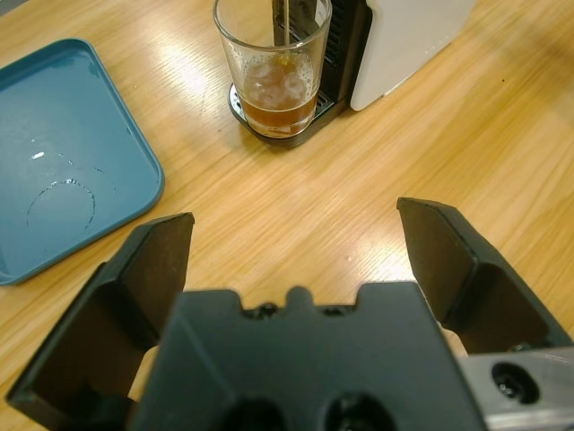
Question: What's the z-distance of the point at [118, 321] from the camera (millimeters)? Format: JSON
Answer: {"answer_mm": 76}

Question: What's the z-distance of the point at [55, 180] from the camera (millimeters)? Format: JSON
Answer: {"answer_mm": 240}

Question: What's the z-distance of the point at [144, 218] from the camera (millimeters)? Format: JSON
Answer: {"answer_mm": 232}

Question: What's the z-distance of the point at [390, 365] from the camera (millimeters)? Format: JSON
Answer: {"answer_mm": 44}

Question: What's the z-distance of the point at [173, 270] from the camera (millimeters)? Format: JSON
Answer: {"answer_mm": 100}

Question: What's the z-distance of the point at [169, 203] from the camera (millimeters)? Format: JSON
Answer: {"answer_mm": 237}

